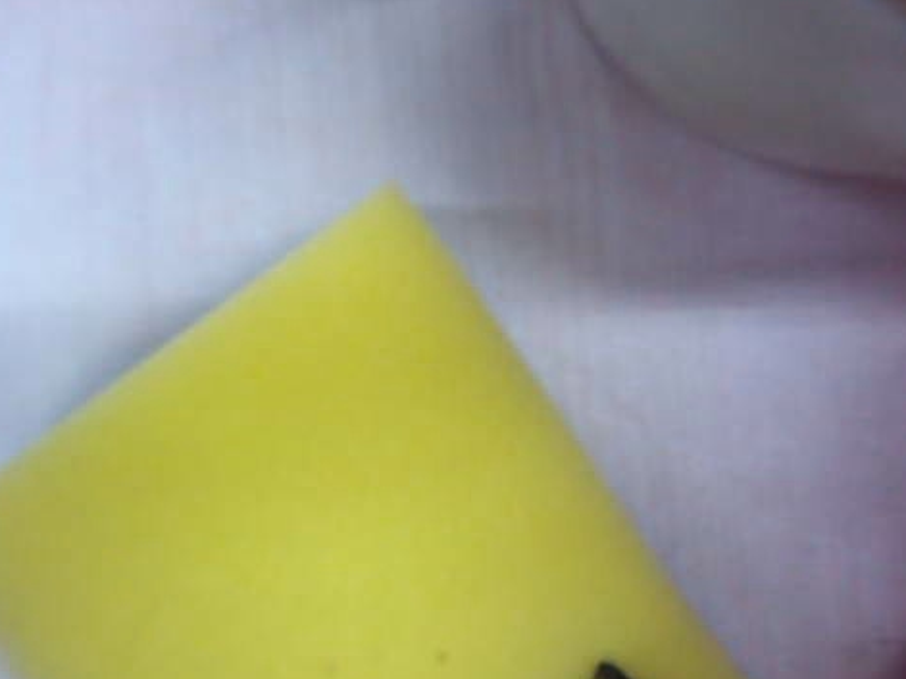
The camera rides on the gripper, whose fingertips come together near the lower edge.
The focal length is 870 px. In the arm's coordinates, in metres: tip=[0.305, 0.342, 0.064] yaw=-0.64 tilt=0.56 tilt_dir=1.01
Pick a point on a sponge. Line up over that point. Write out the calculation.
Sponge: pixel (320, 558)
Going straight down, the gripper lands at: (250, 661)
Gap right in the image ≈ 0.007 m
Gap up in the image ≈ 0.012 m
Image right, in the arm's axes = (cos(yaw), sin(yaw)) = (cos(-0.64), sin(-0.64)) = (0.802, -0.597)
Image up, in the arm's axes = (-sin(yaw), cos(yaw)) = (0.597, 0.802)
Move = gap right * image right + gap up * image up = 0.007 * (0.802, -0.597) + 0.012 * (0.597, 0.802) = (0.013, 0.005) m
New position = tip + move = (0.305, 0.342) + (0.013, 0.005) = (0.318, 0.347) m
Length of the move = sqrt(0.013^2 + 0.005^2) = 0.014 m
Lined up before moving (within 0.02 m)? 0.014 < 0.02, so yes
